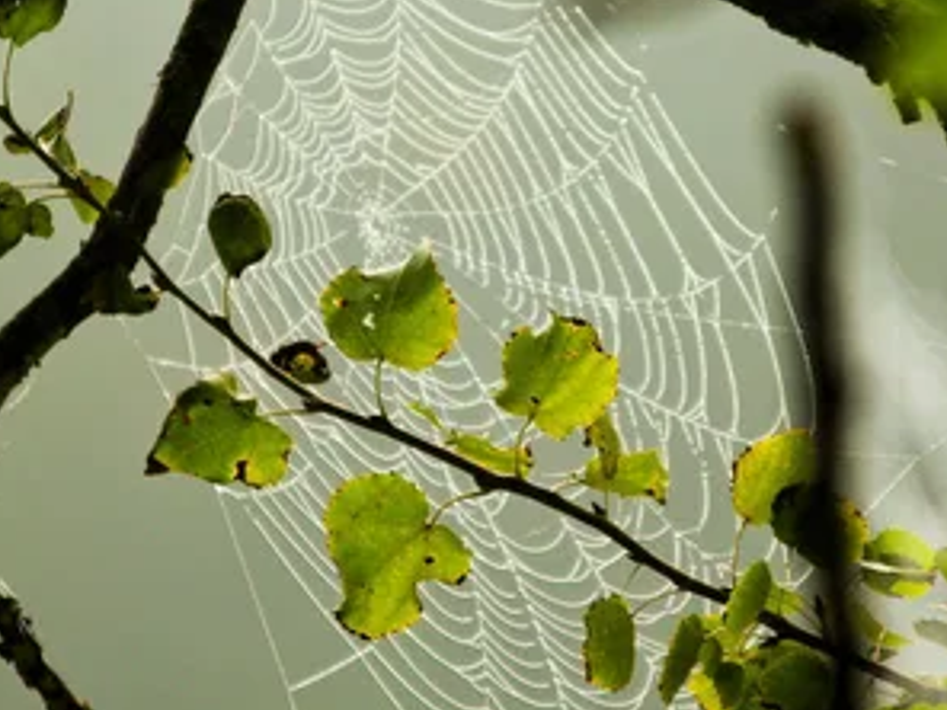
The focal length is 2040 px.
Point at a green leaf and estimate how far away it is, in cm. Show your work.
Pixel: (388, 554)
Edges: (382, 474), (391, 631)
Apparent span = sqrt((391 - 382)^2 + (631 - 474)^2) = 157 px
Physical span ≈ 4.4 cm
Depth = focal length * physical span / apparent span = 2040 * 4.4 / 157 = 57.2 cm
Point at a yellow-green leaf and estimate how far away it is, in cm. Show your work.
Pixel: (219, 436)
Edges: (161, 423), (286, 452)
Apparent span = sqrt((286 - 161)^2 + (452 - 423)^2) = 128 px
Physical span ≈ 3.6 cm
Depth = focal length * physical span / apparent span = 2040 * 3.6 / 128 = 57.4 cm
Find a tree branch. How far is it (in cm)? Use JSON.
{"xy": [804, 14], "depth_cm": 68.4}
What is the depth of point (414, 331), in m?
0.567
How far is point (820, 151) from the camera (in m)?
0.271
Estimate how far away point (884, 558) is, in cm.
61.7
